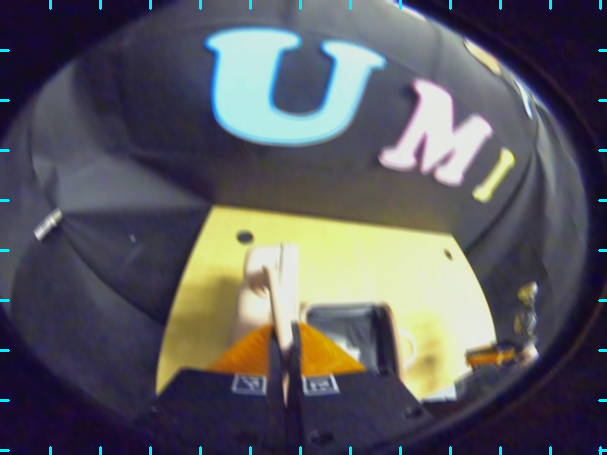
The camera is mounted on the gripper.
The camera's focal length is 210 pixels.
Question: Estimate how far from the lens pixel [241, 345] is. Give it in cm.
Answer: Roughly 9.7 cm from the viewpoint.

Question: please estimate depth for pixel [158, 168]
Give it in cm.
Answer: 47.3 cm or so.

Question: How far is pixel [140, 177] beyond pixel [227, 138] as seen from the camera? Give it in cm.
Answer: Around 6.5 cm, I think.

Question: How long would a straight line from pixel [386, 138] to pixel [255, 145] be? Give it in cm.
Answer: I get 29.7 cm.

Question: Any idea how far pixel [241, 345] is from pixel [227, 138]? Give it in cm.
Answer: Somewhere around 45.4 cm.

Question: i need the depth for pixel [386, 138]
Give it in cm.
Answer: Depth: 39.2 cm.

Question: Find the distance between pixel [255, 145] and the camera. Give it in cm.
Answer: It's roughly 42.4 cm from the lens.

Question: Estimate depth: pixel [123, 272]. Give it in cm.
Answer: I'd say 44.4 cm.

